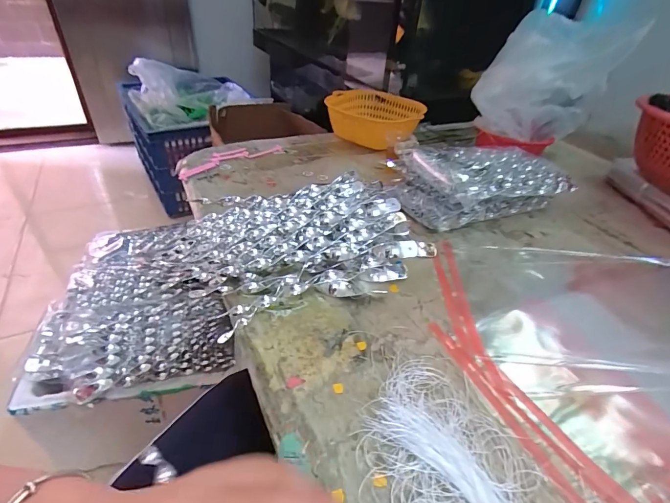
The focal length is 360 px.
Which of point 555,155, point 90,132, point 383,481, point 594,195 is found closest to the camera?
point 383,481

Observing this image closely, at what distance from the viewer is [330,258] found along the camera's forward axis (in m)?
0.509

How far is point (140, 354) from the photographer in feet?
2.479

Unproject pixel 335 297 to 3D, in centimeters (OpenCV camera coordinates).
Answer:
(0.1, 6.1, 48.7)

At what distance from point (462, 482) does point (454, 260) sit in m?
0.337

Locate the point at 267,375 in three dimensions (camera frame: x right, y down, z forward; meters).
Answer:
(-0.072, 0.133, 0.390)

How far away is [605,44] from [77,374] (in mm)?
1249

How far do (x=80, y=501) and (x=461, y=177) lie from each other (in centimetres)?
57.9

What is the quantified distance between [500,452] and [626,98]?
4.074 ft

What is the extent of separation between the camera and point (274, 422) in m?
0.353

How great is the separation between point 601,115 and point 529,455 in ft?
4.038

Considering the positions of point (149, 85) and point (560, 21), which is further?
point (149, 85)

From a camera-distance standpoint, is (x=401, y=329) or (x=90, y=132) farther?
(x=90, y=132)

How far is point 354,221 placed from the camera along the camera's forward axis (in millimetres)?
547

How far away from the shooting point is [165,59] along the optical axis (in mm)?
2005

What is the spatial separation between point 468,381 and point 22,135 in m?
2.862

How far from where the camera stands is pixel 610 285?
0.558 m

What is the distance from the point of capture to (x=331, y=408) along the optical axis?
0.365 meters

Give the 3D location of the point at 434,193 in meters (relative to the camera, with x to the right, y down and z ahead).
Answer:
(0.181, -0.106, 0.662)

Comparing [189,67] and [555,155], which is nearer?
[555,155]

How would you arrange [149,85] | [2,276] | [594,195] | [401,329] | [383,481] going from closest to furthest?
[383,481], [401,329], [594,195], [2,276], [149,85]

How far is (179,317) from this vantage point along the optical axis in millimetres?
824

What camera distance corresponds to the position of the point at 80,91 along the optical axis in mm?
2000
